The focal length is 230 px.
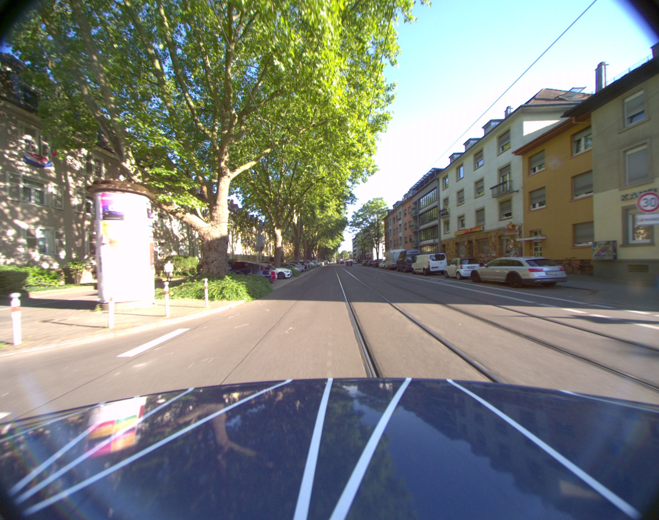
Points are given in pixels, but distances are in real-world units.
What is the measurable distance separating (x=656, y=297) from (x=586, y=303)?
2201 millimetres

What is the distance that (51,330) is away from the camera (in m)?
5.77

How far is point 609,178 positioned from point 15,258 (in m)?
32.5

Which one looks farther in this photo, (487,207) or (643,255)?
(487,207)

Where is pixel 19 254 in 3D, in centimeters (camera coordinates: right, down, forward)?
(-1721, -44, 1278)

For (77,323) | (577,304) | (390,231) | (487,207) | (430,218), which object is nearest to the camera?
(77,323)

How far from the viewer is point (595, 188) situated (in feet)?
43.0

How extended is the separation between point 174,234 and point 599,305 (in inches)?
1253

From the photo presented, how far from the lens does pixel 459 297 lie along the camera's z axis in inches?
367

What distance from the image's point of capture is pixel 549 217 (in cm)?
1670

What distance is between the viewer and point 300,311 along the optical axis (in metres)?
7.65

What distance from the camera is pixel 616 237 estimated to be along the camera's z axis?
12233 mm

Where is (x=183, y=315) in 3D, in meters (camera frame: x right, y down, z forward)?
(-4.51, 1.63, 7.08)

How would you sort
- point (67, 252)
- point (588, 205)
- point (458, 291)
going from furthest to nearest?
point (67, 252)
point (588, 205)
point (458, 291)

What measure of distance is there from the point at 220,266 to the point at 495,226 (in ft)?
79.8

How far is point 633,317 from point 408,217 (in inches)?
1693

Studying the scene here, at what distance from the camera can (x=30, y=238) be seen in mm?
13374

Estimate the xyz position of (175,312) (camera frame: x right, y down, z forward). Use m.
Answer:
(-5.11, 1.62, 7.59)

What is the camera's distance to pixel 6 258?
12.3 metres

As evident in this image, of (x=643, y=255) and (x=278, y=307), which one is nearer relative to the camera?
(x=278, y=307)

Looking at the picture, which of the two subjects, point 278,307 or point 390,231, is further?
point 390,231

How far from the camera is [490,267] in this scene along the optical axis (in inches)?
509

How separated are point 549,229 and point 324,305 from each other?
60.8 feet
